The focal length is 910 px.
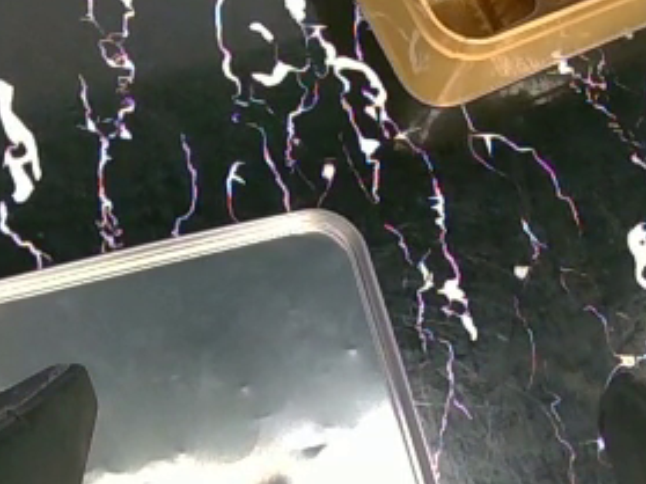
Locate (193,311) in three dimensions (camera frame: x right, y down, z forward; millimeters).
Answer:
(-50, 27, 352)

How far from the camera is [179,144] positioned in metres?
0.372

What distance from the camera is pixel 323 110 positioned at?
38.2cm

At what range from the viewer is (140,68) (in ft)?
1.242

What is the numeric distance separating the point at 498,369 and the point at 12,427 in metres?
0.271

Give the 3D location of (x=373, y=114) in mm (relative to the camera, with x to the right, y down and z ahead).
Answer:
(22, -54, 384)

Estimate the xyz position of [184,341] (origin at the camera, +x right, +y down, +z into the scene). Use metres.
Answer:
(-0.053, 0.039, 0.349)

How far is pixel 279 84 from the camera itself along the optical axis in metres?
0.383

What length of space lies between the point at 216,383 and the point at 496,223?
0.133m

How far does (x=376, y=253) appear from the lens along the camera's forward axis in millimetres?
369

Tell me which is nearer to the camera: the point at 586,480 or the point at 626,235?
the point at 586,480

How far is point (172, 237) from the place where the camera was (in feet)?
1.185

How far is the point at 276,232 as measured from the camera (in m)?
0.364

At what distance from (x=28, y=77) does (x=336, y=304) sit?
0.155 m

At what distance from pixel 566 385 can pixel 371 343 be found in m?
0.082

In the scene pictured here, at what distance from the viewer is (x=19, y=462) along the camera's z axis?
11.8 cm

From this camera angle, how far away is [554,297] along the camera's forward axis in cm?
37.2

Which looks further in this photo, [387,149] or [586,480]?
[387,149]

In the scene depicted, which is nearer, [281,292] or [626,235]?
[281,292]

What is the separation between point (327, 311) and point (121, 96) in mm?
122

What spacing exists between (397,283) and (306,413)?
0.064m
